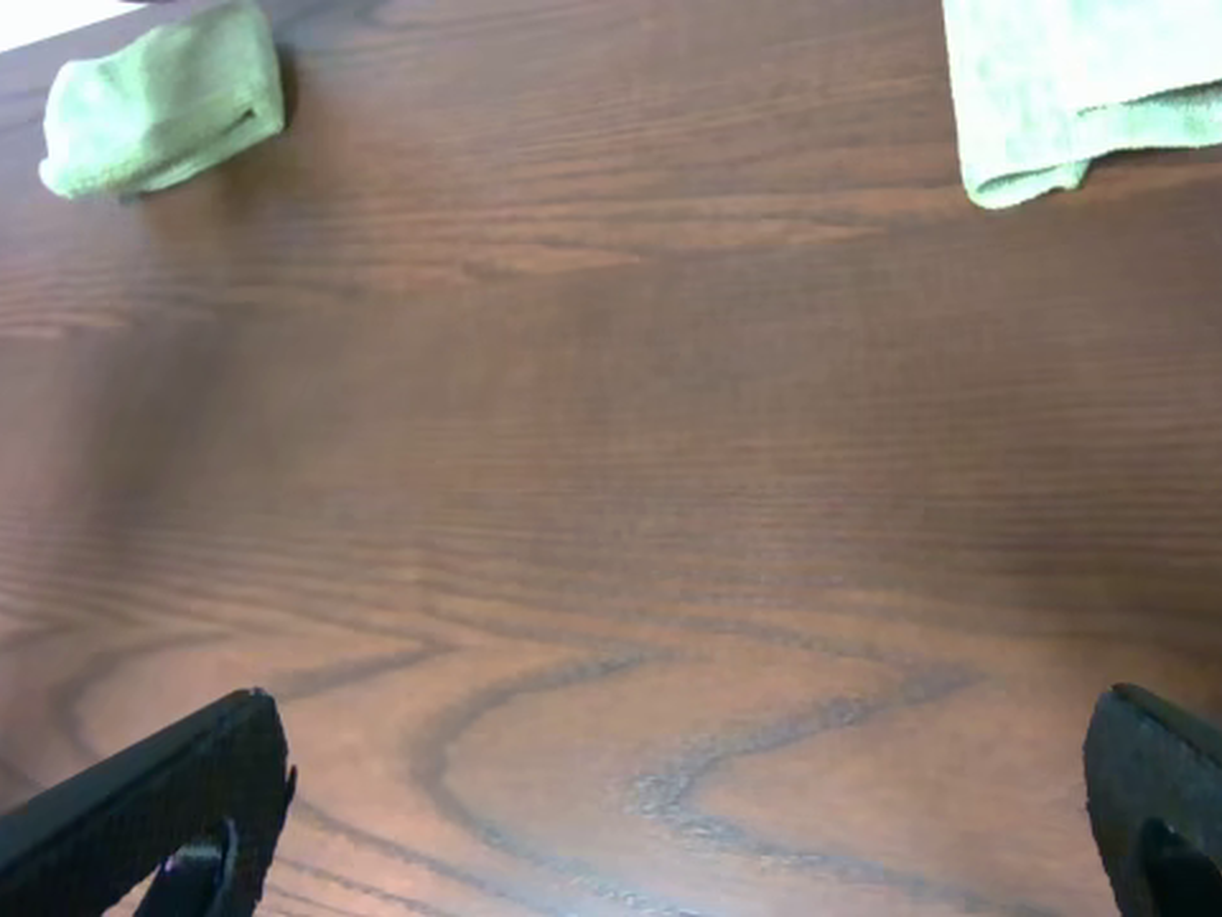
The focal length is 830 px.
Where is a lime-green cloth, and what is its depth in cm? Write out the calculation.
Pixel: (161, 105)
Edges: (49, 148), (276, 65)
Apparent size = √((276 − 49)² + (148 − 65)²) = 242 px
Actual size ≈ 15.7 cm
Depth = focal length × actual size / apparent size = 830 × 15.7 / 242 = 53.8 cm
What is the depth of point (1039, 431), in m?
0.28
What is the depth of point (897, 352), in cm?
31.5
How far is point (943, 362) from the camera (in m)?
0.31
